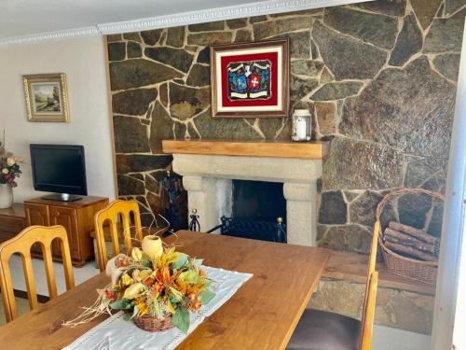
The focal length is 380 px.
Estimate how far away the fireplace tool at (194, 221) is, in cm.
320.9
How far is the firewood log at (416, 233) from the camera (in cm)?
253.4
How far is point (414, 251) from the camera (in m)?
2.512
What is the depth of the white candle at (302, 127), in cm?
280.7
